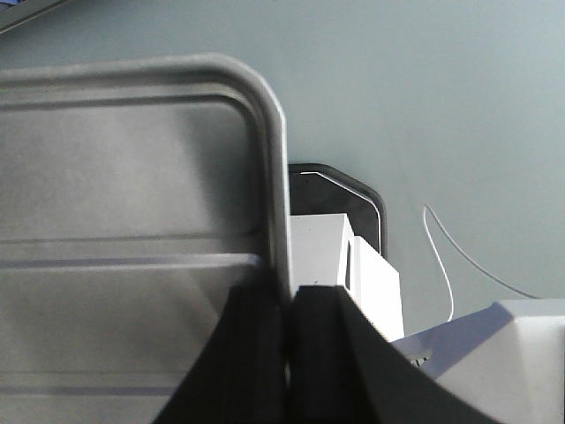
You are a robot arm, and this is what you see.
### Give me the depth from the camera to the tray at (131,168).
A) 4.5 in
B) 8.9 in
A

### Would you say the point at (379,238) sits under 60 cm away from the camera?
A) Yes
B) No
B

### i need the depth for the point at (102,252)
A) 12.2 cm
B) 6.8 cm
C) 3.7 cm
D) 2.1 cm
A

